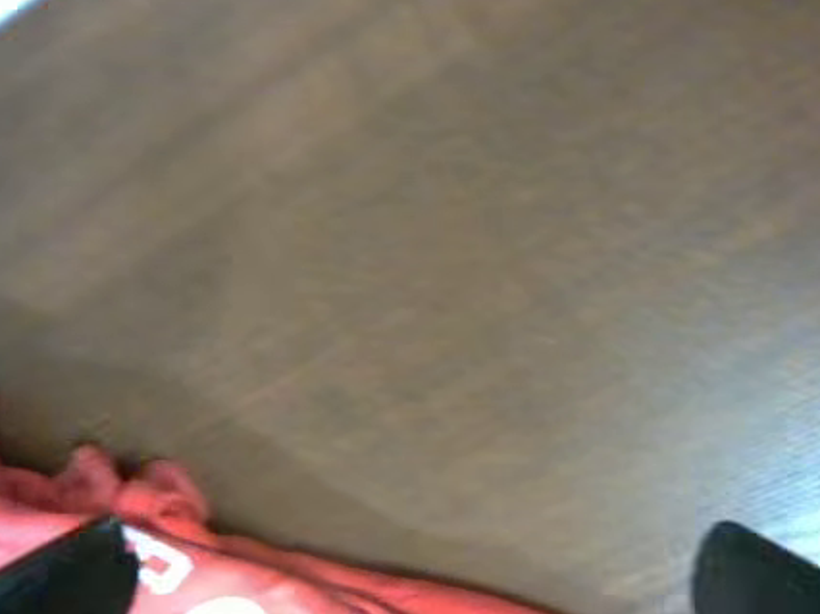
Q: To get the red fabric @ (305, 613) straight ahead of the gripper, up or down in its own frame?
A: down
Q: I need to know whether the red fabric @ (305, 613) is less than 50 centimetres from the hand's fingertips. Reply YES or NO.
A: YES
